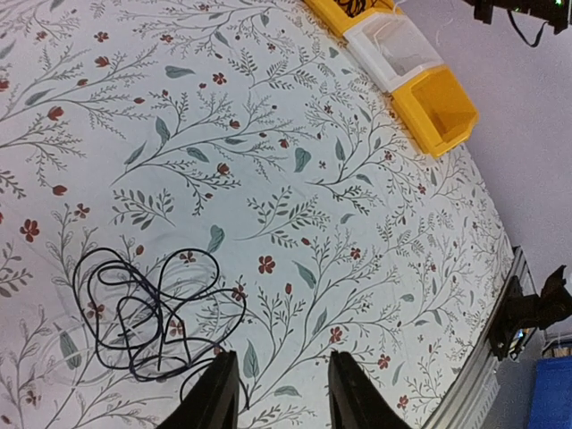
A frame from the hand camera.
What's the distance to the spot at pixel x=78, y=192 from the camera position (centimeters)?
20.1

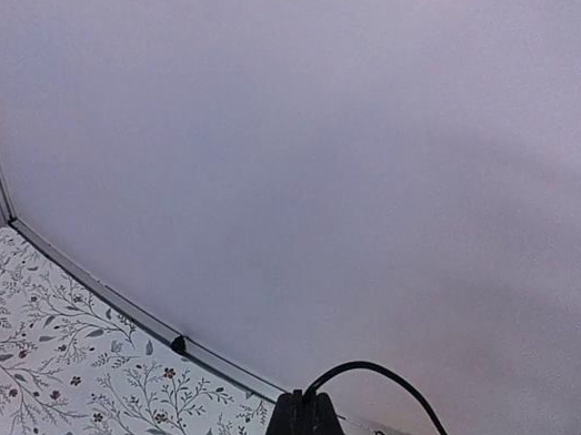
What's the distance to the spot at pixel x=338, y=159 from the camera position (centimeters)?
30.2

